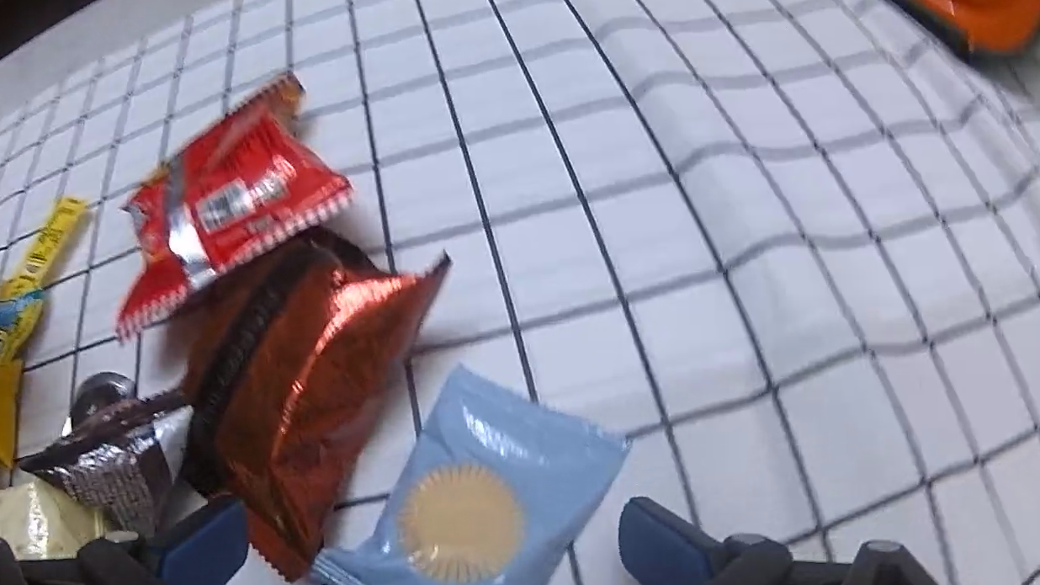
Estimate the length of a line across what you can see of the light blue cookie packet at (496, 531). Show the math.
Actual size ≈ 5.4 cm
Edges: (402, 471), (553, 567)
Apparent size = √((553 − 402)² + (567 − 471)²) = 179 px
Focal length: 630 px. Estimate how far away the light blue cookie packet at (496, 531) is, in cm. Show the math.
Depth = focal length × actual size ÷ apparent size = 630 × 5.4 ÷ 179 = 19.0 cm
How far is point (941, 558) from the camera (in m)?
0.139
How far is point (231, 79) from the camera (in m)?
0.310
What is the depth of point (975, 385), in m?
0.158
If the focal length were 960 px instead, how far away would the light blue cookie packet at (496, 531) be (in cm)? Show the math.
Depth = focal length × actual size ÷ apparent size = 960 × 5.4 ÷ 179 = 29.0 cm
